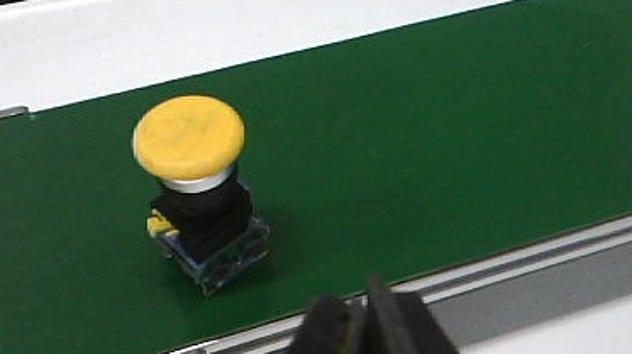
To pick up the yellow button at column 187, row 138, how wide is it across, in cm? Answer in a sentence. The width of the yellow button at column 187, row 138 is 3.6 centimetres.
